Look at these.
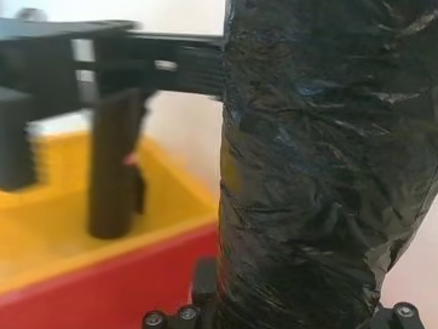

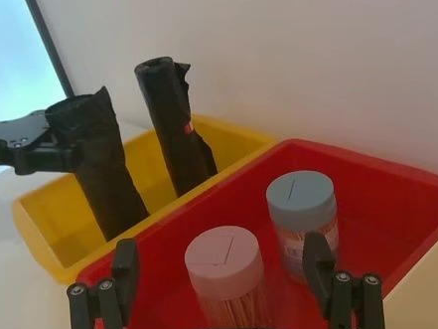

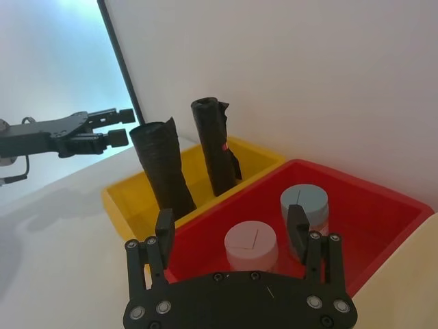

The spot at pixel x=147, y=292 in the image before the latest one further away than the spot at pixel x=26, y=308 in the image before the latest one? No
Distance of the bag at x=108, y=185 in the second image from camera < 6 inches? No
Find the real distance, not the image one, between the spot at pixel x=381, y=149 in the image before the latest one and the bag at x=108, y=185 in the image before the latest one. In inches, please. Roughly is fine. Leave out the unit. 10
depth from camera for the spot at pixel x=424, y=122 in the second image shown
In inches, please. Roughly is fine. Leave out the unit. 12
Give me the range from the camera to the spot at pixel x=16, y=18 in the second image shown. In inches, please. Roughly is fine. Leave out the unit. 33
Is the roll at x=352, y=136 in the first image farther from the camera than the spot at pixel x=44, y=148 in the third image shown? No
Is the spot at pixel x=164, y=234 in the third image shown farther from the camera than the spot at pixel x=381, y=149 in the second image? No
